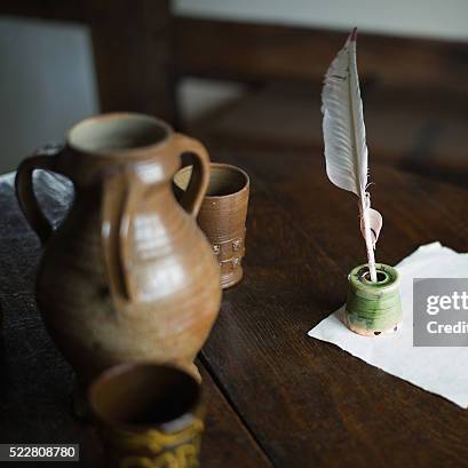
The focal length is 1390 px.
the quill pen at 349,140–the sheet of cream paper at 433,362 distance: 0.22 meters.
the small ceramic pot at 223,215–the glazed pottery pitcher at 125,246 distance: 0.26 meters.
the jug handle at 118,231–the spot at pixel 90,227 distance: 0.03 meters.
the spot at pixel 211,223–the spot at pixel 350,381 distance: 0.22 meters.
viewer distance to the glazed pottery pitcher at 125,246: 1.10 meters.
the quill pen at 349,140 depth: 1.30 meters.
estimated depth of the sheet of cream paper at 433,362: 1.28 meters.
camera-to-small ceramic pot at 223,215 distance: 1.35 meters.
